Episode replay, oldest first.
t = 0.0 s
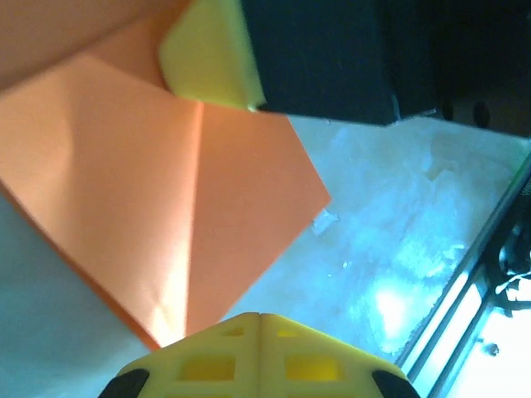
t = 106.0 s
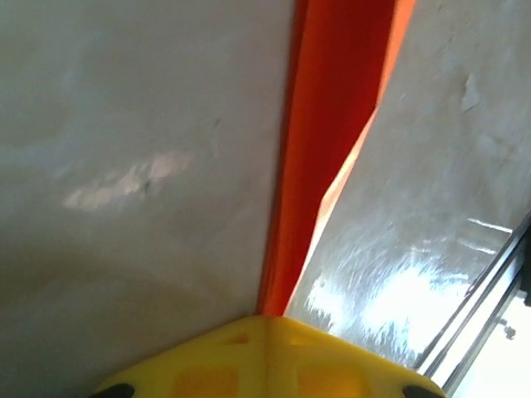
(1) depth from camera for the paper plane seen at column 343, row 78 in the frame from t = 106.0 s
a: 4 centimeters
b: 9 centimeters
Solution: b
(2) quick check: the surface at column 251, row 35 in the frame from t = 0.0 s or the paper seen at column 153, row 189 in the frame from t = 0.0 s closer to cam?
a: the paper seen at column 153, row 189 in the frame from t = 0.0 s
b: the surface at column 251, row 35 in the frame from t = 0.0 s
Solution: b
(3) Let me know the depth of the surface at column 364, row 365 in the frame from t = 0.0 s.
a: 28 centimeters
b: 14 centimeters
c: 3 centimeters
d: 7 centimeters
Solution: d
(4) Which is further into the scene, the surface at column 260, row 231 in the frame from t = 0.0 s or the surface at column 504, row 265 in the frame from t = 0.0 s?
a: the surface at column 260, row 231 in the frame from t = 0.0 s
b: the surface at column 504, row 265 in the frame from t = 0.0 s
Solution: b
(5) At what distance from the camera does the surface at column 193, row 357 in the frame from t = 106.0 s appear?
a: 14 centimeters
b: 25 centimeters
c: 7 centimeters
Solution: c
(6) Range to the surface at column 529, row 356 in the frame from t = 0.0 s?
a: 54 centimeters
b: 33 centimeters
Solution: b
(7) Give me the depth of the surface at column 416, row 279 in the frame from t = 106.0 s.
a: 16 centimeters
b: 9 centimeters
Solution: a
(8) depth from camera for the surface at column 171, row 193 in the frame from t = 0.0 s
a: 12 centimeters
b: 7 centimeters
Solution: a
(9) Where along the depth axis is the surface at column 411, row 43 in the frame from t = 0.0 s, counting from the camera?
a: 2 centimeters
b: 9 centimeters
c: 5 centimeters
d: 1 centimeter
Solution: b
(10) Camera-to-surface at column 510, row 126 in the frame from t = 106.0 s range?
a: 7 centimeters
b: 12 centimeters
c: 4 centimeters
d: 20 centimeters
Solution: d
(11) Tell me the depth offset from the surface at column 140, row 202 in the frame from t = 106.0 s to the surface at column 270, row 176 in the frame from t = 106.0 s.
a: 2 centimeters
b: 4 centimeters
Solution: a
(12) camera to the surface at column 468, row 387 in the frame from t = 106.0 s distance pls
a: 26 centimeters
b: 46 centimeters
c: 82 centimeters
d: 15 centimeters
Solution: a
